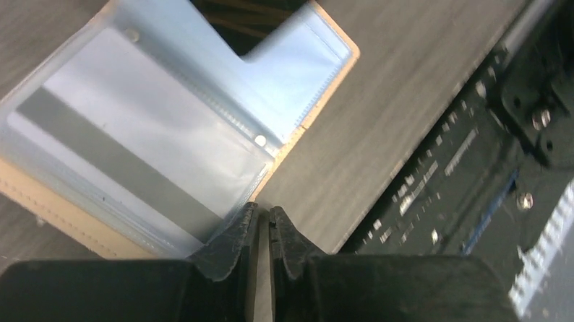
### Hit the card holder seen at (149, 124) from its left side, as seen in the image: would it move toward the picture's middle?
Yes

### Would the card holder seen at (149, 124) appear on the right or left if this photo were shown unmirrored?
Left

